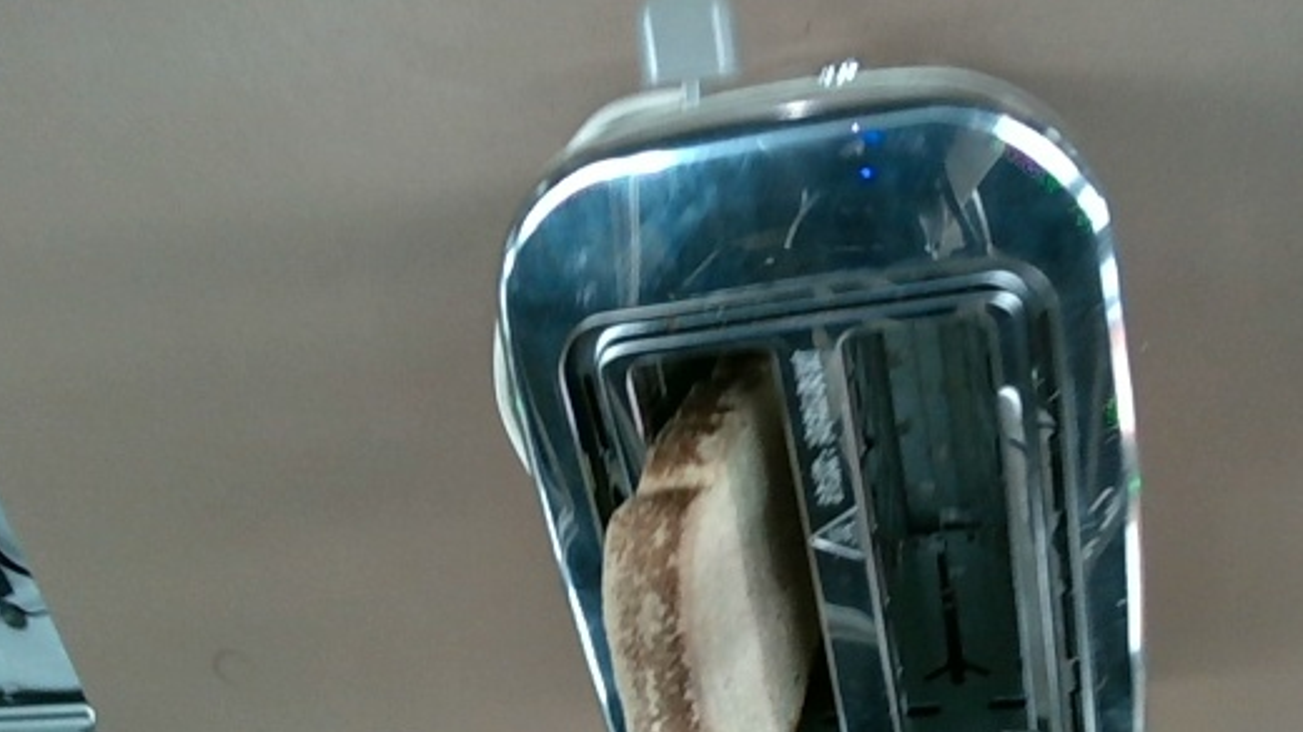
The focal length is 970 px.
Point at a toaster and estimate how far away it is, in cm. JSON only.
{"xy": [893, 234], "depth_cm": 21.8}
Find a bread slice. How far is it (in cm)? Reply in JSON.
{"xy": [707, 577], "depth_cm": 22.6}
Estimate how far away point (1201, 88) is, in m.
0.372
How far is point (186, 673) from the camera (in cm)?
51.6
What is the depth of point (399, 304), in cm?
43.1
